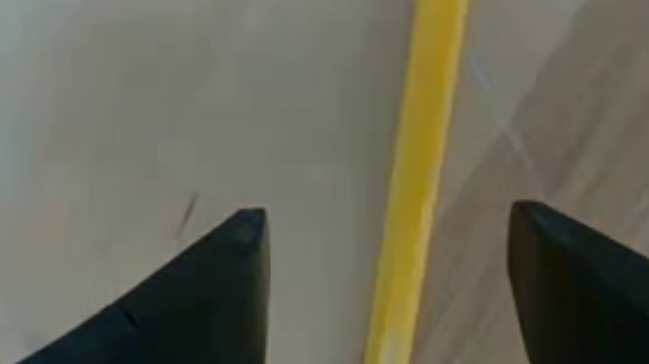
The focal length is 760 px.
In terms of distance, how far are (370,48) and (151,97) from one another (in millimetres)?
37

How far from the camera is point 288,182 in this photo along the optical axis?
0.132 metres

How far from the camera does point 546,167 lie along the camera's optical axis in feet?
0.431

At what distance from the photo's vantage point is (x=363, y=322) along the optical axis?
0.457ft

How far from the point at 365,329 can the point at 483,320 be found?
0.84 inches

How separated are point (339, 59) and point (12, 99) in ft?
0.182

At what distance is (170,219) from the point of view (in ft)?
0.440

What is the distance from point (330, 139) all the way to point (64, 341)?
6.9 centimetres

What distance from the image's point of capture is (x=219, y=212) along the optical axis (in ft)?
0.438

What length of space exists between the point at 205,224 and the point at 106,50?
0.034 metres

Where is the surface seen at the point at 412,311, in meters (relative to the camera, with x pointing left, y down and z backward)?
(-0.015, 0.021, -0.131)

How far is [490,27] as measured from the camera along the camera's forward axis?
4.87 inches

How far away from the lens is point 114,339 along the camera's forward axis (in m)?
0.068

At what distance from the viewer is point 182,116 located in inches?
5.04

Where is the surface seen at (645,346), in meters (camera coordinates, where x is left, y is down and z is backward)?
(-0.029, 0.015, -0.072)

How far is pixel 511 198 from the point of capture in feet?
0.437

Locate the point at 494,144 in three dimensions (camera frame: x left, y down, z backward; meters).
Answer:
(-0.029, -0.007, -0.130)

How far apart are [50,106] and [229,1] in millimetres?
36
